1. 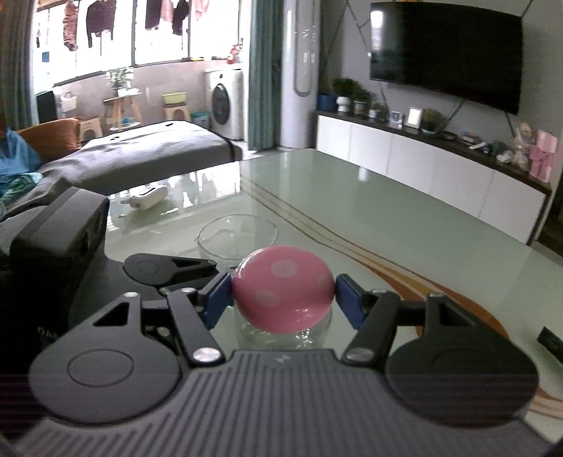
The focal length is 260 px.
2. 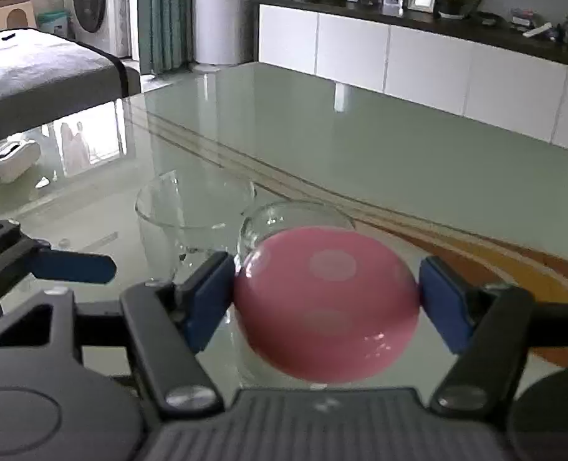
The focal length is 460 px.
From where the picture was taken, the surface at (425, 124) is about 58.1 cm away.
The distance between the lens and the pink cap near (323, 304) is 11.5 cm.
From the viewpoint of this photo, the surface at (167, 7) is 220.0 cm away.
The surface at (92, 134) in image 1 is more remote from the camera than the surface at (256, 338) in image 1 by 201.2 cm.
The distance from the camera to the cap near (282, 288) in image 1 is 12.0 cm.
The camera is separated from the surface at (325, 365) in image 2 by 11.4 cm.
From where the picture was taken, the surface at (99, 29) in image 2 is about 251.3 cm away.
